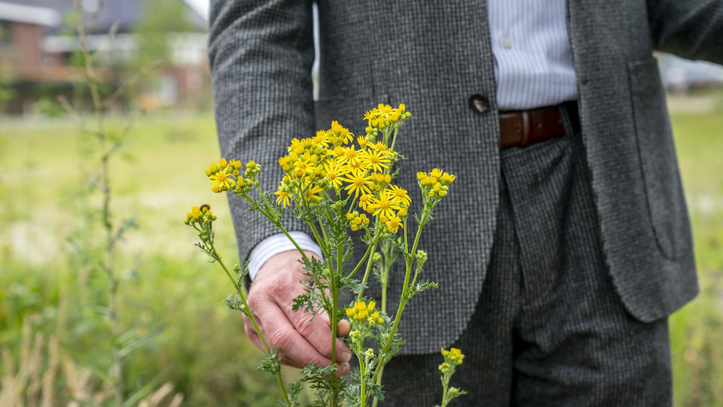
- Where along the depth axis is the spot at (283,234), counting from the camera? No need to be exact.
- Around 79 cm.
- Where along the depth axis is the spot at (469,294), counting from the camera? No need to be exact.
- Around 90 cm.
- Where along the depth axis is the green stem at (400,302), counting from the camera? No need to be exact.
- Around 60 cm.
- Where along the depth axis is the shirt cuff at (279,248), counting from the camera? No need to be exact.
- Around 78 cm.
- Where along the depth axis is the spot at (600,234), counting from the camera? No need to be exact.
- Around 97 cm.
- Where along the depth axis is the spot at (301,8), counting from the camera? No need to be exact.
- Around 92 cm.
